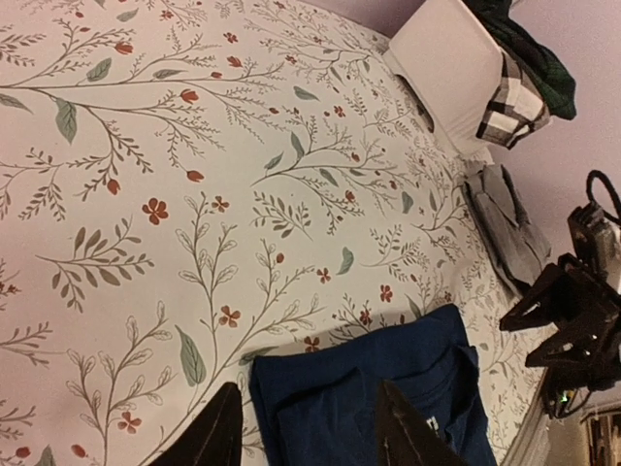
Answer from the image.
**Question:** Within the camera frame, is the floral cloth at column 227, row 191 situated up or down from the blue cloth at column 313, row 398?
**Answer:** Up.

**Question:** To come in line with the stationary gripper, must the floral cloth at column 227, row 191 move to the left? Answer yes or no.
**Answer:** No.

**Question:** Will the fingertips go beyond the blue cloth at column 313, row 398 if the gripper is pushed forward 10 cm? Answer yes or no.
**Answer:** Yes.

